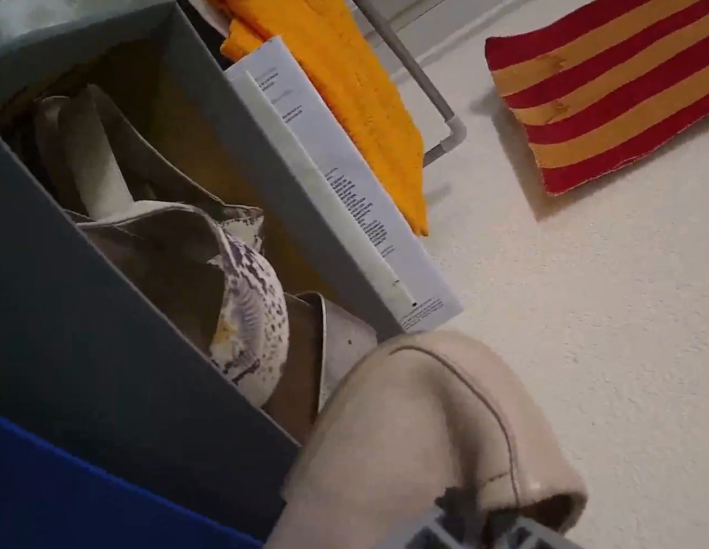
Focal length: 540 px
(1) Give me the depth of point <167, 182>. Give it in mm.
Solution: 303 mm
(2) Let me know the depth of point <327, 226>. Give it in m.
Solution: 0.329 m
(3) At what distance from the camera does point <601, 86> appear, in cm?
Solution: 58.5 cm
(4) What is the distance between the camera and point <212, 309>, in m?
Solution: 0.198 m
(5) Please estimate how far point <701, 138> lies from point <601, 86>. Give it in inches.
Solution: 6.8 in
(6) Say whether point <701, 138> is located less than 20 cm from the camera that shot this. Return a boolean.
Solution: False
